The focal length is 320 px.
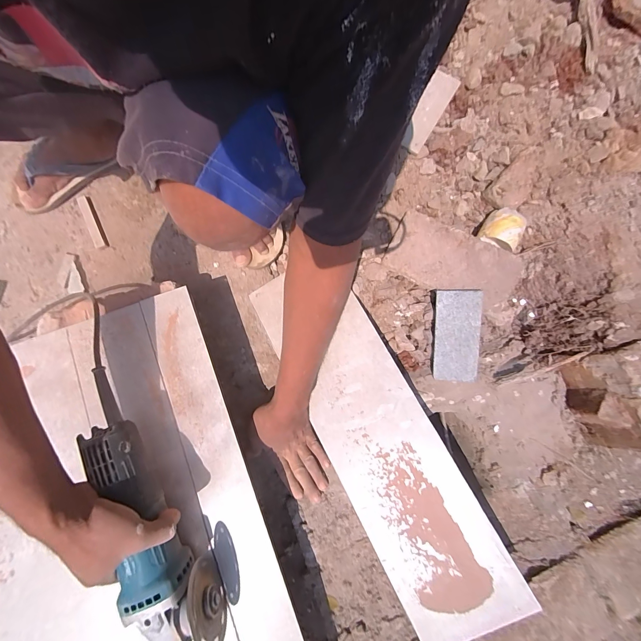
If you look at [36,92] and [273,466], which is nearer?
[36,92]

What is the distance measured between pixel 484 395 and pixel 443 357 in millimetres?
101

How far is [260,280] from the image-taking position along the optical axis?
0.598m

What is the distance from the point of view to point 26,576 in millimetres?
386

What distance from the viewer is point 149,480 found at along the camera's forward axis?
360 millimetres

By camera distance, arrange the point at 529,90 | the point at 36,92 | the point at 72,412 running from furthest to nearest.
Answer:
the point at 529,90 > the point at 72,412 > the point at 36,92

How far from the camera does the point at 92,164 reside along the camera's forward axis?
583 millimetres

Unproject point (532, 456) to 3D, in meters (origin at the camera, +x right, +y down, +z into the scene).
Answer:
(0.361, 0.232, 0.546)

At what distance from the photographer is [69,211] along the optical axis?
59.8 centimetres

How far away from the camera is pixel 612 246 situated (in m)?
0.501

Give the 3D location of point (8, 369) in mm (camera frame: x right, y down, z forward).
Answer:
(-272, 43, 279)

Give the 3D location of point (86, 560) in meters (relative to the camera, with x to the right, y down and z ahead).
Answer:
(-0.218, 0.224, 0.298)

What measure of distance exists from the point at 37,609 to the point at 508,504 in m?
0.667

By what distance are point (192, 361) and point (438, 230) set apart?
0.435 m

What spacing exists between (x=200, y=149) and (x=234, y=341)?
41.2 centimetres

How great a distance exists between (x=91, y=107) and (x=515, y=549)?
0.876m

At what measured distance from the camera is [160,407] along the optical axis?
431 millimetres

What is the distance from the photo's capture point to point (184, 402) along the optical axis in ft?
1.425

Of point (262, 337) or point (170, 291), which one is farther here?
point (262, 337)

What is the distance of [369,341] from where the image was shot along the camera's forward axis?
51.9 cm

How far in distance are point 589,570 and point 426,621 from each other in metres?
0.266

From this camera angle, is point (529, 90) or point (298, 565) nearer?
point (298, 565)

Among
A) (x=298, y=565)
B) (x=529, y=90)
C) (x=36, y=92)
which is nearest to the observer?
(x=36, y=92)
